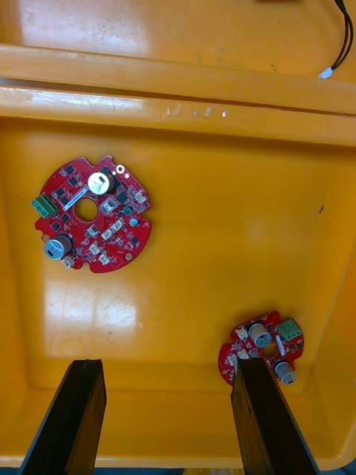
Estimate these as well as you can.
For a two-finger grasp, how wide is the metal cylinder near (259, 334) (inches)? 0.8 in
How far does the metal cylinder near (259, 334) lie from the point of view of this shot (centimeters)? 26.0 cm
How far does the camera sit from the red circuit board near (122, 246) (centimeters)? 23.4 cm
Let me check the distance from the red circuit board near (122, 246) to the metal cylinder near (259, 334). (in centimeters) 14.5 cm
